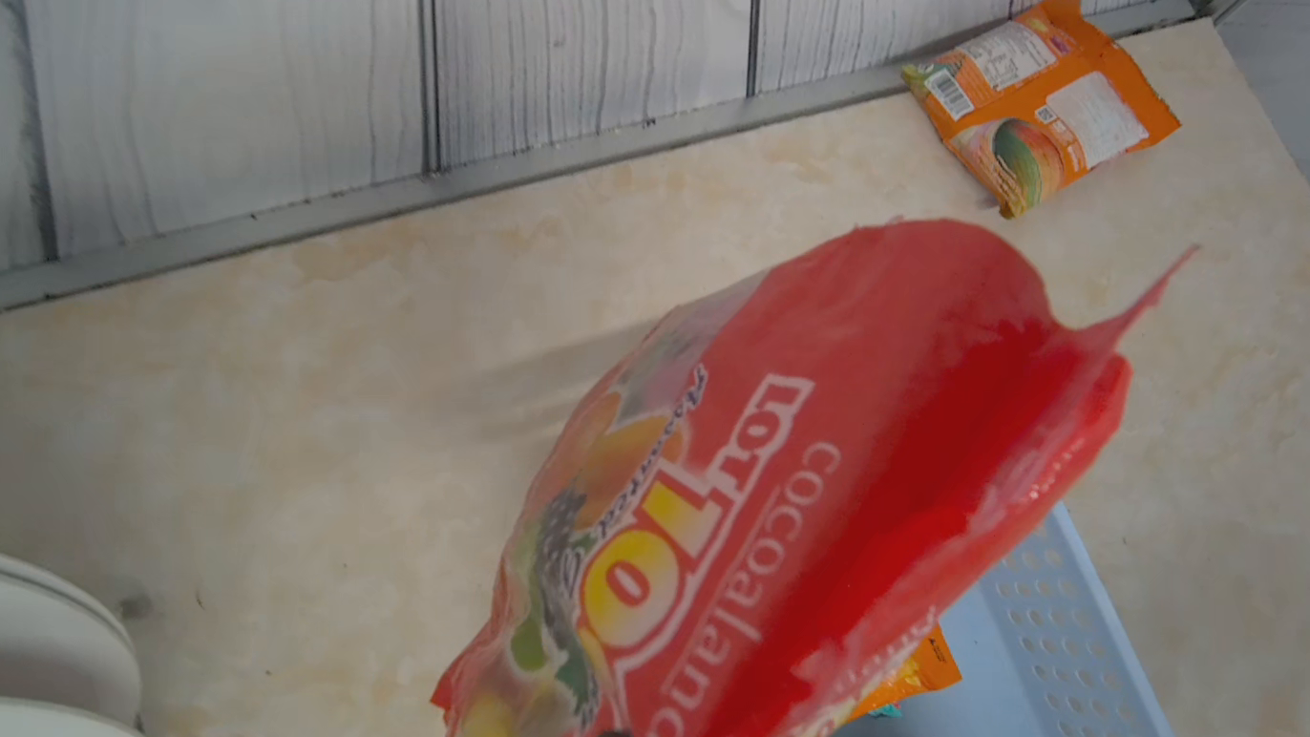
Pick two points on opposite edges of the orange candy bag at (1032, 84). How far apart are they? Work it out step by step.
Physical size ≈ 12.1 cm
Edge pixels: (1002, 25), (1081, 176)
Apparent size = √((1081 − 1002)² + (176 − 25)²) = 170 px
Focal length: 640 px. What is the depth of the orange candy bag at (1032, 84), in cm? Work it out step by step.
Depth = focal length × physical size / apparent size = 640 × 12.1 / 170 = 45.6 cm
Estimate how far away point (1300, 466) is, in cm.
43.8
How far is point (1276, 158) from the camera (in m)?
0.510
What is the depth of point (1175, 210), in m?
0.483
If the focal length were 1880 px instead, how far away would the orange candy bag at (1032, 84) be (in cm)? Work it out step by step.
Depth = focal length × physical size / apparent size = 1880 × 12.1 / 170 = 133.8 cm
